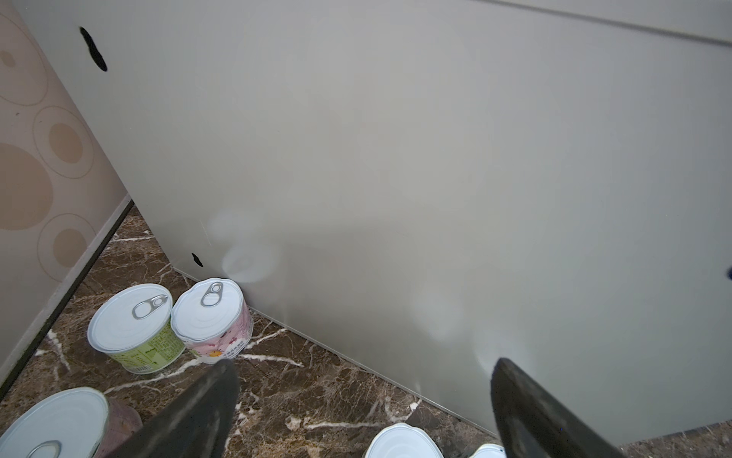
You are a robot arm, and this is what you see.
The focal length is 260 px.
### Would a move to the left bring the gripper in line with the lime-green can seen at 130,333? Answer yes or no.
Yes

### tool tip to the pink can seen at 209,318, distance please
Answer in cm. Round it. Digits only.
26

### How far ahead of your fingertips is the lime-green can seen at 130,333, counting only the way the gripper faces, in cm? Round it. Digits only.
14

